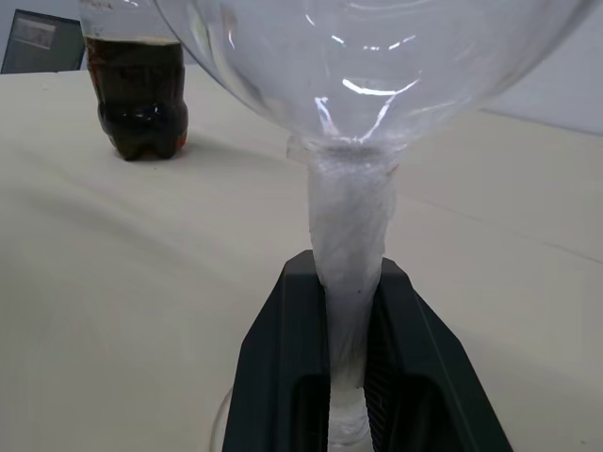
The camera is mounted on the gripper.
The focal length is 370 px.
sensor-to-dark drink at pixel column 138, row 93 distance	25.5cm.
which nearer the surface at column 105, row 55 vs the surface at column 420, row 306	The surface at column 420, row 306.
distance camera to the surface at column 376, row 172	6.3cm.
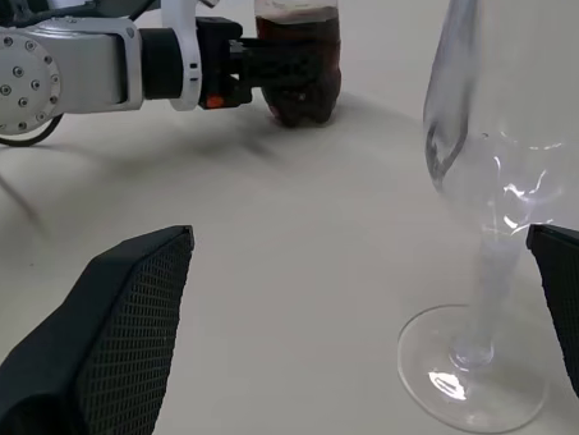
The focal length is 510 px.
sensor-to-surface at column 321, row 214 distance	32.3cm.
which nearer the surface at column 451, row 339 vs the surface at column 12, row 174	The surface at column 451, row 339.
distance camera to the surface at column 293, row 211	32.7cm.
